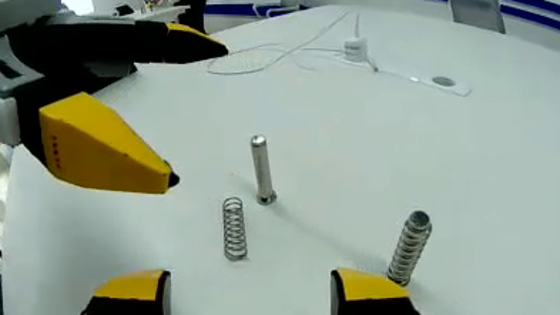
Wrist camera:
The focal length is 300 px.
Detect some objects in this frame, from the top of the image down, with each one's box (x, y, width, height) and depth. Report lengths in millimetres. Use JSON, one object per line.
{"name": "silver metal pin", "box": [251, 135, 25, 70], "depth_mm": 237}
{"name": "metal spring", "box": [222, 197, 25, 64], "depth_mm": 234}
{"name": "metal spring", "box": [386, 211, 46, 74], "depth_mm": 128}

